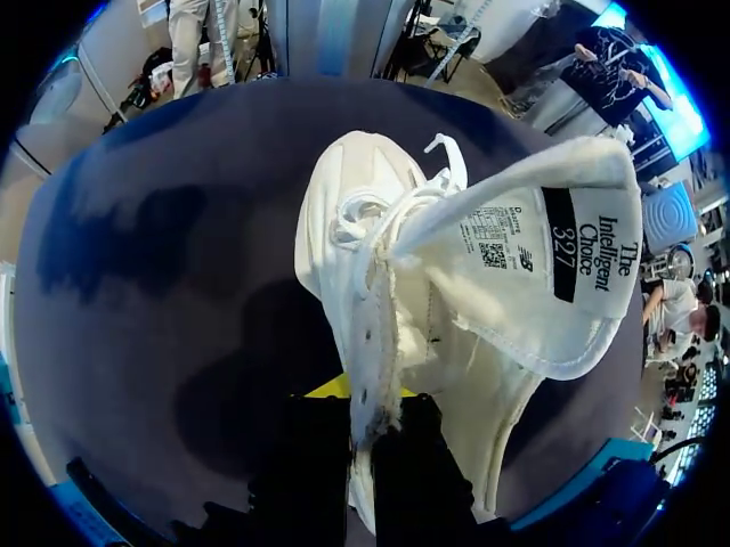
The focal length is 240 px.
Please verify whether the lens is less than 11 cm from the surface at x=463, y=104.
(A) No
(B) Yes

A

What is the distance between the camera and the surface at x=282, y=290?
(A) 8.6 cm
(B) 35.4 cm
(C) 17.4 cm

C

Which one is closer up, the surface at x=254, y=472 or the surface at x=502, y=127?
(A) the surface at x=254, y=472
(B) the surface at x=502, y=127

A

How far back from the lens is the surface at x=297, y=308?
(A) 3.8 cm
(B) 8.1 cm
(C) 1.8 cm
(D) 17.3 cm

D

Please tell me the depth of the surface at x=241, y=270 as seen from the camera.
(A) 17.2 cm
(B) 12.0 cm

A

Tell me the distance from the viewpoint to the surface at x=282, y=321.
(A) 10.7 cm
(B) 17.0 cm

B

